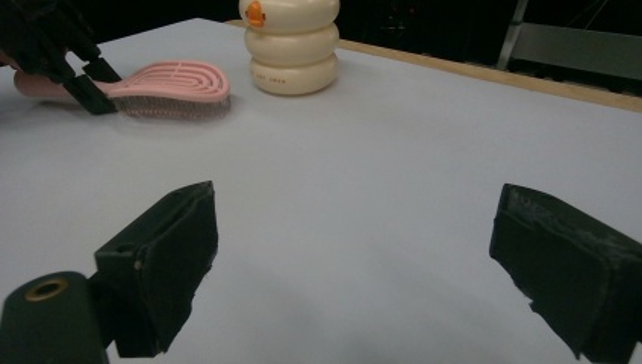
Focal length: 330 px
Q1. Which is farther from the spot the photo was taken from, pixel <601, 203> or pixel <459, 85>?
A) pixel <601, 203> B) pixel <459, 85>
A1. B

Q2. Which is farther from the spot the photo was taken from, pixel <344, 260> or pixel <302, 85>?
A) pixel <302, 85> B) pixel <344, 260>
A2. A

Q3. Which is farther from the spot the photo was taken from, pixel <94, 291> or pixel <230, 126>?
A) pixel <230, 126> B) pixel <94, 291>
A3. A

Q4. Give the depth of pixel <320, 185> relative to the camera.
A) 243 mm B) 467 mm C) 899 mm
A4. A

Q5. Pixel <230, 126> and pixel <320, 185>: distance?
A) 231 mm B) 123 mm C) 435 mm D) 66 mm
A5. B

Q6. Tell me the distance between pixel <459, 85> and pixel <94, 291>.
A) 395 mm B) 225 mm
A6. A

